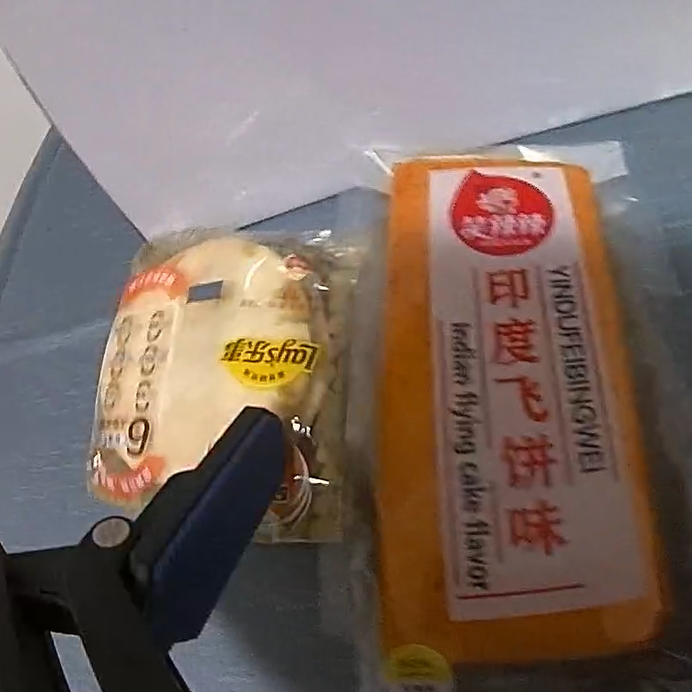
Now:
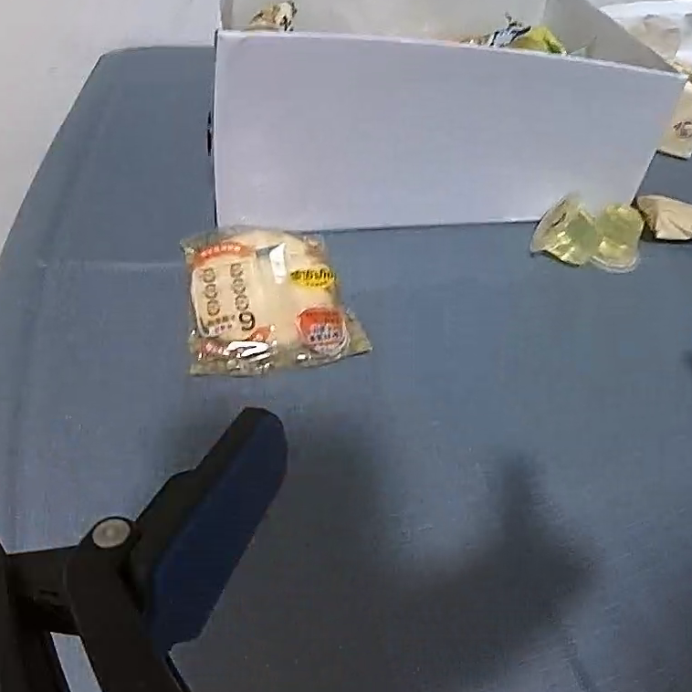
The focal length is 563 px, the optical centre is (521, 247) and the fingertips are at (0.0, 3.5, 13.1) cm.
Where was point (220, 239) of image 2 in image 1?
[161, 259]
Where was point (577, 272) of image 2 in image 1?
out of view
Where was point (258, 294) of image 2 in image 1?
[170, 382]
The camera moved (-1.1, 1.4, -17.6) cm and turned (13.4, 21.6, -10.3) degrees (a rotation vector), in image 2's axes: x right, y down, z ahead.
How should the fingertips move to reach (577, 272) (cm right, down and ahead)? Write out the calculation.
In image 1: out of view, so can't triangulate
Depth by eye ≈ 35.3 cm
Right of the camera = (x − centre x) × depth ÷ focal length = (577 − 521) × 35.3 ÷ 563 = 3.5 cm
Down from the camera = (y − centre y) × depth ÷ focal length = (272 − 247) × 35.3 ÷ 563 = 1.6 cm
Offset = (right, down, depth) − fingertips = (3.5, 1.6, 35.3) − (0.0, 3.5, 13.1) = (3.5, -1.9, 22.2) cm
Between the fingers? no
